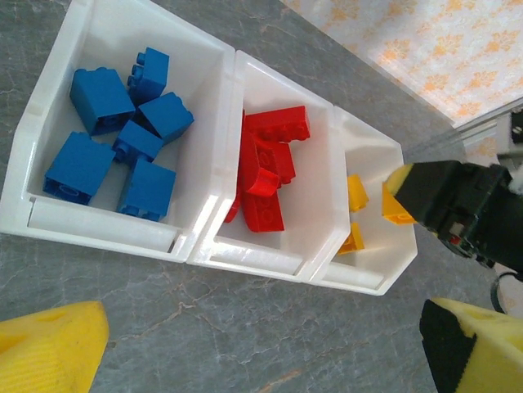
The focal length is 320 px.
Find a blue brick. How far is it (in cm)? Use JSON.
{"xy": [149, 183], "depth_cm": 24.4}
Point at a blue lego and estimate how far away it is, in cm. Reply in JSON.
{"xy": [77, 172], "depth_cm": 21.6}
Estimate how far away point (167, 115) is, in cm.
27.2
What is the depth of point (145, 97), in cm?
27.2
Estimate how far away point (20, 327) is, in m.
0.075
